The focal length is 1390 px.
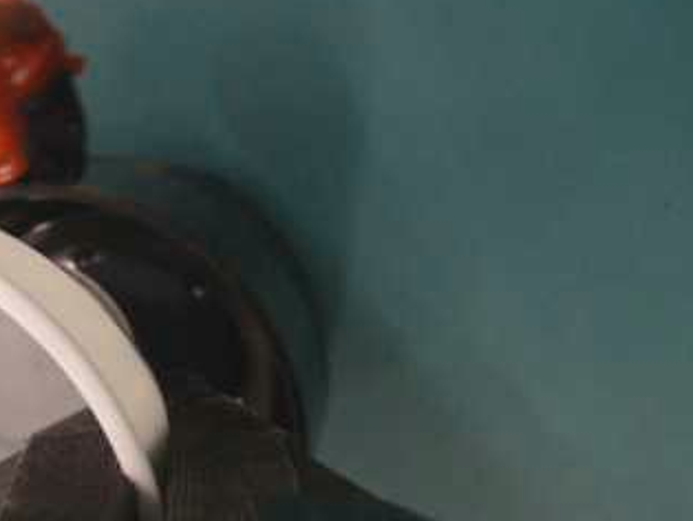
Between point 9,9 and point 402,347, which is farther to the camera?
point 402,347

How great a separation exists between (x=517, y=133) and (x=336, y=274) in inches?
1.52

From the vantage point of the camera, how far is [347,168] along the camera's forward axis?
0.792 feet

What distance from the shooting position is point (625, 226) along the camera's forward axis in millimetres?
240

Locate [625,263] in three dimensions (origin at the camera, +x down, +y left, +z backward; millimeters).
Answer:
(1, -47, -241)

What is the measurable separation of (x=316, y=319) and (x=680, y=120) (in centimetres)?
6.9

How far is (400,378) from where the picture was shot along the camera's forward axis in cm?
24.5

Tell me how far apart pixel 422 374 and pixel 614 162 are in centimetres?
4.8

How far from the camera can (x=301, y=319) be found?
0.700ft

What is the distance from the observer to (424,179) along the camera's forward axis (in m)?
0.24

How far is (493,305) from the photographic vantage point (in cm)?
24.3

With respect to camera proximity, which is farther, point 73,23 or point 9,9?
point 73,23

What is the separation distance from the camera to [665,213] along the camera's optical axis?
9.44 inches

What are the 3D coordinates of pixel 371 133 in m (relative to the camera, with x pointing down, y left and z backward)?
(-0.021, -0.004, -0.240)

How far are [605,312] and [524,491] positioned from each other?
0.114 ft

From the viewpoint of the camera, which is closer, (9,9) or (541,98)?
(9,9)

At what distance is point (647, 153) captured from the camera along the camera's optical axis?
0.24 meters

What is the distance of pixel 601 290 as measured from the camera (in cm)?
24.2

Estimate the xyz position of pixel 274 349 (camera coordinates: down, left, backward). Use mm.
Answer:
(12, 9, -181)

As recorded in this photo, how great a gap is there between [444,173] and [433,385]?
0.04 metres

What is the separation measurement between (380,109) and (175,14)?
0.04 meters
